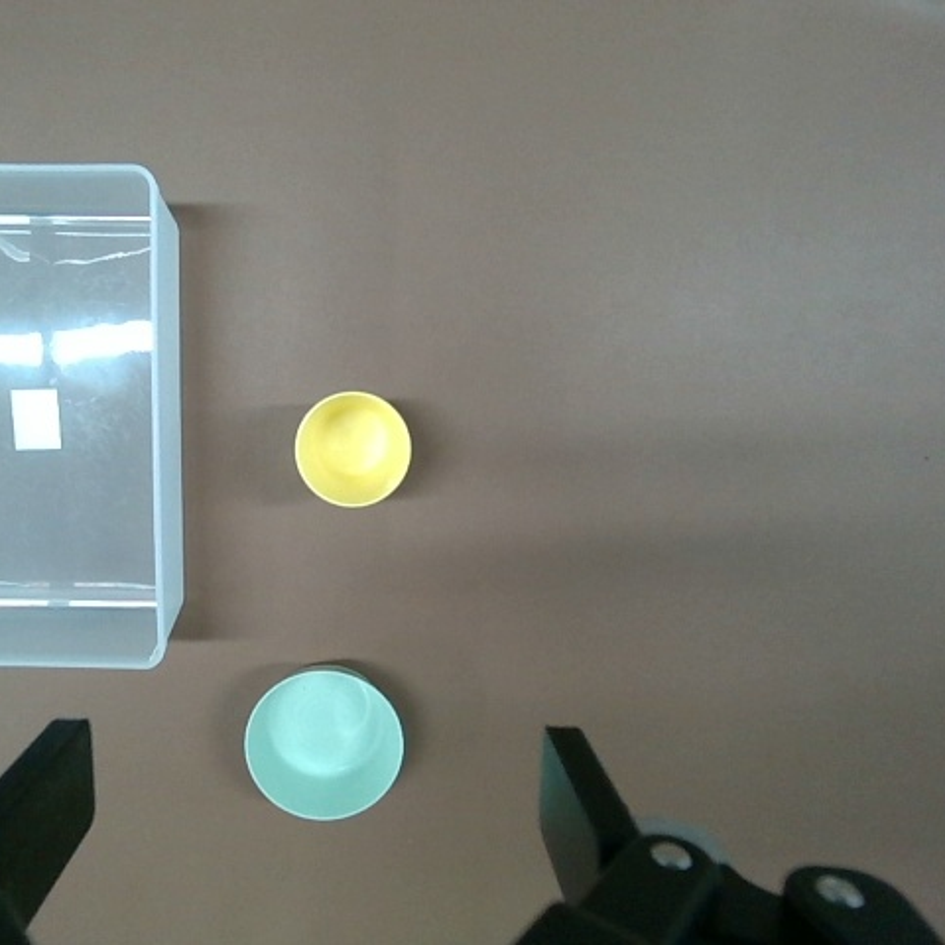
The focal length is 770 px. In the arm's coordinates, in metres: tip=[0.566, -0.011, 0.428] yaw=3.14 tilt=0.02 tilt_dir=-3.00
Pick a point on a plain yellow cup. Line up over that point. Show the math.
Plain yellow cup: at (353, 443)
Going straight down, the gripper lands at: (345, 513)
Gap right in the picture ≈ 0.007 m
Gap up in the picture ≈ 0.054 m
Picture right, in the arm's axes = (cos(yaw), sin(yaw)) = (cos(3.14), sin(3.14)) = (-1.000, 0.002)
Picture up, in the arm's axes = (-sin(yaw), cos(yaw)) = (-0.002, -1.000)
Move = gap right × picture right + gap up × picture up = 0.007 × (-1.000, 0.002) + 0.054 × (-0.002, -1.000) = (-0.007, -0.054) m
Target = tip + move = (0.566, -0.011) + (-0.007, -0.054) = (0.559, -0.065) m
Length of the move = √((-0.007)² + (-0.054)²) = 0.054 m
Lined up before moving (within 0.02 m)? 0.054 ≥ 0.02, so no
